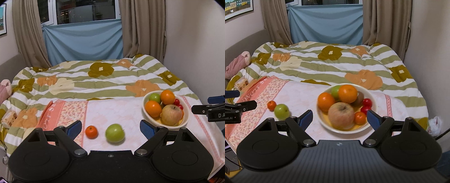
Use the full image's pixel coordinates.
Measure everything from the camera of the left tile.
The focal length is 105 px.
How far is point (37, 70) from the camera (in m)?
1.118
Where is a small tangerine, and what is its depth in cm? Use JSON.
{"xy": [91, 132], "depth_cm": 29.6}
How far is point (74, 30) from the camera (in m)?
1.189
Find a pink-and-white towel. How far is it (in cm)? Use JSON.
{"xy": [112, 112], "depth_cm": 38.6}
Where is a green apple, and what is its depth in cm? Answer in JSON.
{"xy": [115, 133], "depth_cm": 27.0}
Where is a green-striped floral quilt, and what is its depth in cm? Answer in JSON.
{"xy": [98, 79], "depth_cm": 92.4}
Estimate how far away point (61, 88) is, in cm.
83.9
